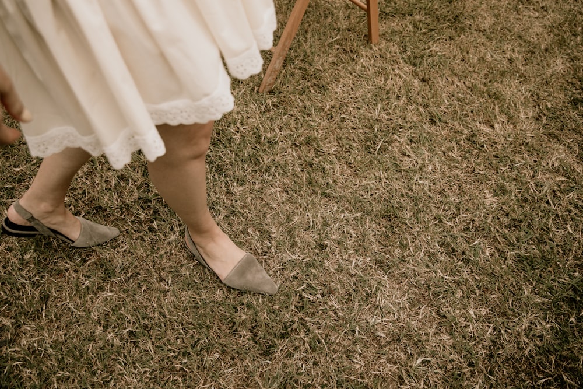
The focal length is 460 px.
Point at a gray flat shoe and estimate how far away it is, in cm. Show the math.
Position in the image: (240, 272)
Opposite edges: (184, 240), (276, 290)
Size in pixels = √((276 − 184)² + (290 − 240)²) = 105 px
Actual size ≈ 23.5 cm
Distance = focal length × actual size / size in pixels = 460 × 23.5 / 105 = 103.0 cm
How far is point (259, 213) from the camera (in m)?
1.14
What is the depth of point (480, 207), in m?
1.18
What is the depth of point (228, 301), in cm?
102.2
